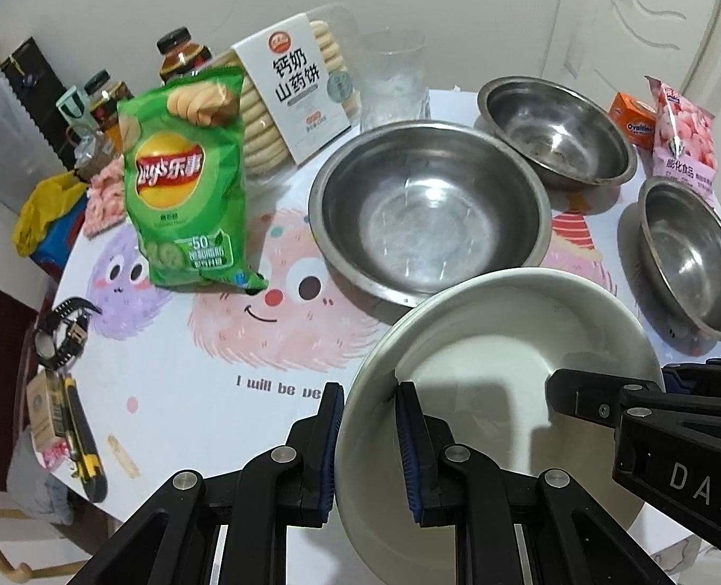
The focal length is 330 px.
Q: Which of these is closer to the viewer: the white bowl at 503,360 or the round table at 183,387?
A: the white bowl
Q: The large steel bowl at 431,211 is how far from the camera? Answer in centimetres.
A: 28.4cm
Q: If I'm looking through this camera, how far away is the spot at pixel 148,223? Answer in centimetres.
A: 21.8cm
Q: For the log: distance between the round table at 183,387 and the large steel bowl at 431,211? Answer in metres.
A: 0.267m
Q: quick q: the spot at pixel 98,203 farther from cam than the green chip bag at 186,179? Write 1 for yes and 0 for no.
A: 1
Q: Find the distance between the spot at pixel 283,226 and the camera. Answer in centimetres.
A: 29.7cm
